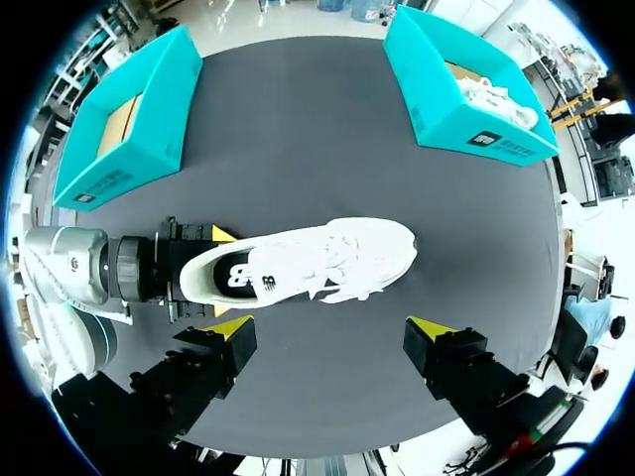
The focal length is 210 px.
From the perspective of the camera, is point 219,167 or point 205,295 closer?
point 205,295

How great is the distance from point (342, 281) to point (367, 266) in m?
0.032

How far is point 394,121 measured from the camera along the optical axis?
30.8 cm

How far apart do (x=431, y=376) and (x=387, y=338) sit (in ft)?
0.833

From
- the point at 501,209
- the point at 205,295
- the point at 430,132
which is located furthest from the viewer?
the point at 501,209

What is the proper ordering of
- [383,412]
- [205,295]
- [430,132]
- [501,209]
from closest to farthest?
[205,295], [430,132], [383,412], [501,209]

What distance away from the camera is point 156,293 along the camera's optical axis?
0.584 feet

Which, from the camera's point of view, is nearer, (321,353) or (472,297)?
(321,353)

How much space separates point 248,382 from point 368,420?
250mm

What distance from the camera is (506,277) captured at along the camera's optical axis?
334mm

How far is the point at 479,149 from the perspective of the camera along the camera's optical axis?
0.967 feet

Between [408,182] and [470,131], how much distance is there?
14.3 centimetres

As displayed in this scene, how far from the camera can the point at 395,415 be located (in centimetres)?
31.0

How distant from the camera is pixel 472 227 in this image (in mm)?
322

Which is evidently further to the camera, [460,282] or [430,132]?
[460,282]

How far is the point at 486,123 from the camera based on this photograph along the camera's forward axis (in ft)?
0.668

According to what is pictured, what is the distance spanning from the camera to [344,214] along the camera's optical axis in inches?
11.76

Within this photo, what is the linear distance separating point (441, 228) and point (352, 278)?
0.641 ft

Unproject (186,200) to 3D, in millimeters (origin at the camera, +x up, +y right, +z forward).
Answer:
(71, -236, 275)

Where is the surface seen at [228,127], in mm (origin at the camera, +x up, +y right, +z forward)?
(197, -173, 281)

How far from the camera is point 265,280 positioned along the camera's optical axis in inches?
7.49

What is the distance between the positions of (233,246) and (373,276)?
157 mm

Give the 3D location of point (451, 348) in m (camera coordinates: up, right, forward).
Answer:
(-0.043, 0.049, 0.067)
